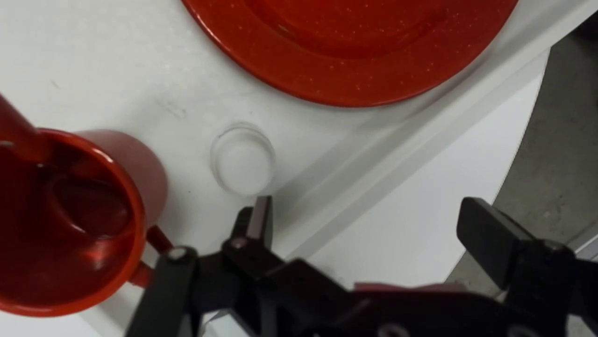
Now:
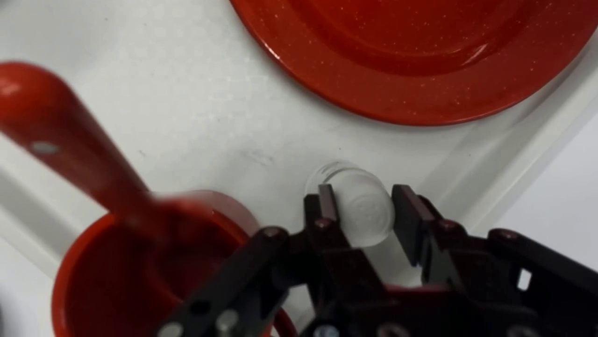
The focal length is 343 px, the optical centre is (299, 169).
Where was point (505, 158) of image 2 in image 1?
[393, 145]
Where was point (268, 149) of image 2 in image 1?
[183, 101]
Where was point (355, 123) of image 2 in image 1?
[268, 92]
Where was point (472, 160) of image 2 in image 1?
[368, 142]
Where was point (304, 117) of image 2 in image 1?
[221, 78]
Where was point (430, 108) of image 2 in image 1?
[333, 90]
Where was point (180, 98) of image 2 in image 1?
[100, 37]
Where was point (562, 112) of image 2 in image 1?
[447, 113]
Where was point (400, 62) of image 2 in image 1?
[316, 42]
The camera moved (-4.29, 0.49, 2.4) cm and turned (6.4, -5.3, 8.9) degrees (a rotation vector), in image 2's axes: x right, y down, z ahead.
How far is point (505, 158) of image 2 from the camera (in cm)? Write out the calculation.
Same point in image 1: (393, 145)
Lens distortion: small
Without the rotation = (393, 145) rotated by (-6.4, 5.3, -8.9) degrees = (426, 166)
Disparity in x = 426 - 505 = -79 px
Pixels from centre = 426 - 299 = 127 px
Depth = (focal length * move right - pixels from centre * move ahead) / disparity = (343 * (-4.29) - 127 * 2.4) / (-79) = (-1471.47 - 304.8) / (-79) = -1776.27 / (-79) = 22.5 cm
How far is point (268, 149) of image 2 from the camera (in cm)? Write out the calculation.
Same point in image 1: (183, 101)
Lens distortion: small
Without the rotation = (183, 101) rotated by (-6.4, 5.3, -8.9) degrees = (213, 157)
Disparity in x = 213 - 268 = -55 px
Pixels from centre = 213 - 299 = -86 px
Depth = (focal length * move right - pixels from centre * move ahead) / disparity = (343 * (-4.29) - (-86) * 2.4) / (-55) = (-1471.47 - (-206.4)) / (-55) = -1265.07 / (-55) = 23.0 cm
